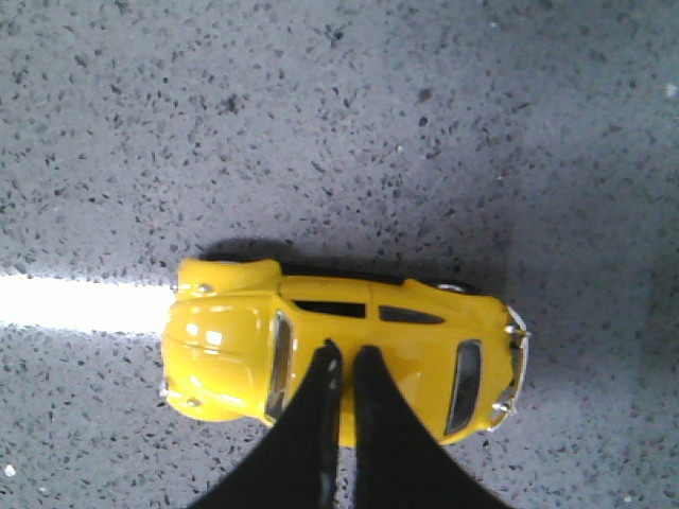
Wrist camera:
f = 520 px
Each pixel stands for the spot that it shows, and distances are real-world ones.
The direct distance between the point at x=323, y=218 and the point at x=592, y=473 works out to 13 centimeters.
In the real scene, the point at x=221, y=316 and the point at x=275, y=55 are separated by 8 centimeters, point to point.
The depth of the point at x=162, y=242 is 17 centimeters.
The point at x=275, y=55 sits 16 centimeters from the camera.
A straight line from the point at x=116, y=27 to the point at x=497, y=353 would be 15 centimeters long.
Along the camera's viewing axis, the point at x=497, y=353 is 15 centimeters out.
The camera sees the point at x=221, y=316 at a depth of 14 centimeters.
